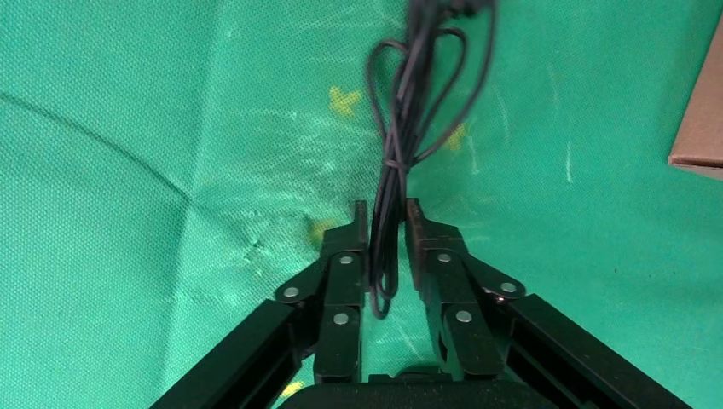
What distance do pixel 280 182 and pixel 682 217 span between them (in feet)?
0.789

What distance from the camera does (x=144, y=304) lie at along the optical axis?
17.3 cm

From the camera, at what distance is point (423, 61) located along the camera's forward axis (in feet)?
0.465

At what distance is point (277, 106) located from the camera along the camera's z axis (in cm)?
16.5

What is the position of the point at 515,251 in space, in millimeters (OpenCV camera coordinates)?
(85, 24, 208)

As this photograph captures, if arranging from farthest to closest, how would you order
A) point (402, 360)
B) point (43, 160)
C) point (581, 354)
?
point (402, 360) > point (43, 160) > point (581, 354)

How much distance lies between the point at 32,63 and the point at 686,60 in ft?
1.023

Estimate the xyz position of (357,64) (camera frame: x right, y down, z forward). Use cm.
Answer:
(-0.3, -6.6, 16.9)

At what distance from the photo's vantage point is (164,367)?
0.597 feet

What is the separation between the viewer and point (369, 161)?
0.179 metres

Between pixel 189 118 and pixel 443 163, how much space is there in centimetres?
11.9

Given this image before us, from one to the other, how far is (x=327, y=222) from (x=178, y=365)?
10.3 cm

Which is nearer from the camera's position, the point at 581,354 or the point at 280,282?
the point at 581,354

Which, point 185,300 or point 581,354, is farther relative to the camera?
point 185,300

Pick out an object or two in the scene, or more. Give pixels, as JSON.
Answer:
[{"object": "cord", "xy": [401, 128]}]

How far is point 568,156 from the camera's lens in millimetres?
201

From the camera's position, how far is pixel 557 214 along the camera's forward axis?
0.680 ft

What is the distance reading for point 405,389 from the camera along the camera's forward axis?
6.5 cm
